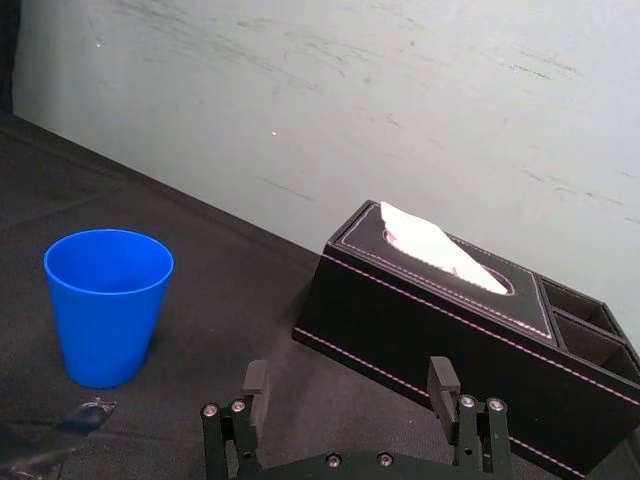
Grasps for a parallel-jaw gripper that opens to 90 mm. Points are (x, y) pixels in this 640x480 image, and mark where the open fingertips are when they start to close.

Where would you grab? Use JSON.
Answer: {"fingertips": [[21, 300], [185, 299]]}

